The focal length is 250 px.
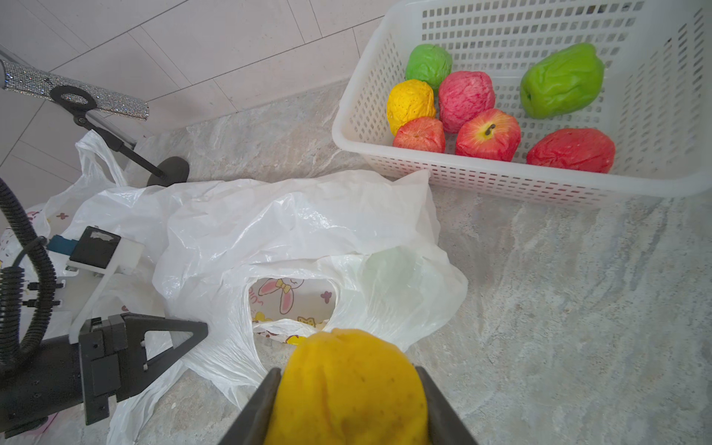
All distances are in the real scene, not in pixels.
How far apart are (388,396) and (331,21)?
21.84 inches

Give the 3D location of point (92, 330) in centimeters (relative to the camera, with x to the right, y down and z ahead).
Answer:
(-21.5, 7.9, 20.9)

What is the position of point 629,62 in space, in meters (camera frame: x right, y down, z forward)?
(0.358, -0.199, 0.317)

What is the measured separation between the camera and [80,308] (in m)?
0.221

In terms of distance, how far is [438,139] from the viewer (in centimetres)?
32.0

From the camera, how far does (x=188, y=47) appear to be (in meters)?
0.505

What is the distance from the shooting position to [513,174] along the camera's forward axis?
0.777 feet

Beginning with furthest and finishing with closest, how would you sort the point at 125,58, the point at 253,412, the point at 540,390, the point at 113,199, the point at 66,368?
the point at 125,58
the point at 113,199
the point at 540,390
the point at 66,368
the point at 253,412

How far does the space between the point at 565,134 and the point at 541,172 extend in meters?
0.083

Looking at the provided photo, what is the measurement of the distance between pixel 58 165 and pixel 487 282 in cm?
99.3

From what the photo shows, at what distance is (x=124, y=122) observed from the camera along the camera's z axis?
2.256 ft

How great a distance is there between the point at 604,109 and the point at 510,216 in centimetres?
18.6

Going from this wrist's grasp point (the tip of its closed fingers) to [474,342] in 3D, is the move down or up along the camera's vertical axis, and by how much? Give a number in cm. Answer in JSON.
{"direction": "down", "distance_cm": 6.9}

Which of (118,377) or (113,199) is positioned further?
(113,199)

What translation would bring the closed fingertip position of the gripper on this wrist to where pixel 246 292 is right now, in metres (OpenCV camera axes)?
(-0.118, 0.017, 0.193)

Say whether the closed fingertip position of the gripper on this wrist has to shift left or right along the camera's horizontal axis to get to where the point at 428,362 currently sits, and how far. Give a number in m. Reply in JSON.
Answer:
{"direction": "right", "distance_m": 0.092}

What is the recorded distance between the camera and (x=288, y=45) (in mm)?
494

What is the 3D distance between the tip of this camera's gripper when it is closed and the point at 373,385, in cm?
2.7

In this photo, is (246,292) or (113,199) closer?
(246,292)

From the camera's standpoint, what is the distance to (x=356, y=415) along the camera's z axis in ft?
0.212

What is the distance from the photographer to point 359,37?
0.471 m

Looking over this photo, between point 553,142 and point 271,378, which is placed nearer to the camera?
point 271,378

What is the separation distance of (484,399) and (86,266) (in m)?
0.405

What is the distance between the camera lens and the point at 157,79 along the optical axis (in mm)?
576

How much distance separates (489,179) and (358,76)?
21.9 centimetres

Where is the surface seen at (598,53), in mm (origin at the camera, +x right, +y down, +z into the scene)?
(330, -216, 328)

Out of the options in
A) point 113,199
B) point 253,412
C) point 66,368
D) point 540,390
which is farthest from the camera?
point 113,199
